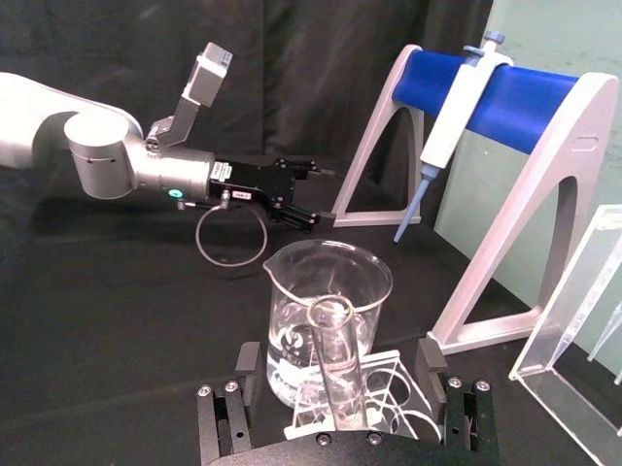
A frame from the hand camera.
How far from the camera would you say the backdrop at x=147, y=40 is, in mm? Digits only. 713
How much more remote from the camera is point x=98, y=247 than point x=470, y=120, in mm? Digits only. 89
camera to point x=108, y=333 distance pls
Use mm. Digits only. 367
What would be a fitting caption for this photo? A robot arm reaches into a lab scene with glassware and a pipette on a stand.
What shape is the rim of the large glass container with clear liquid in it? Its rim is round, with a small pouring spout.
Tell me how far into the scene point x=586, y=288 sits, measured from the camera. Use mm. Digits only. 316
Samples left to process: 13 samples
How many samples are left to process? There are 13 samples left to process.
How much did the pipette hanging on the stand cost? The photo can't tell me what the pipette cost.
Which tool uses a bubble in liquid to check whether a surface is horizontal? A spirit level
